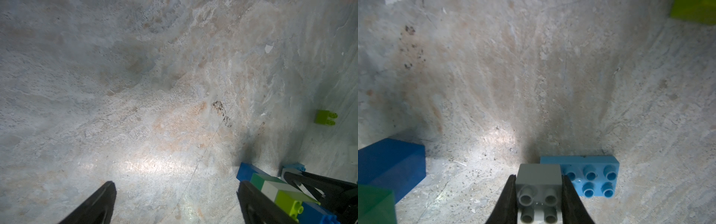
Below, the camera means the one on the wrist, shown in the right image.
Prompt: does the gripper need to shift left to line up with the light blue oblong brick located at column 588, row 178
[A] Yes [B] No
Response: B

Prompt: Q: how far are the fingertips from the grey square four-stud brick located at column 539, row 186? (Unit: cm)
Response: 1.5 cm

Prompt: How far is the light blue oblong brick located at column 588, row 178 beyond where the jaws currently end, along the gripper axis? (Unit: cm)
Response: 0.6 cm

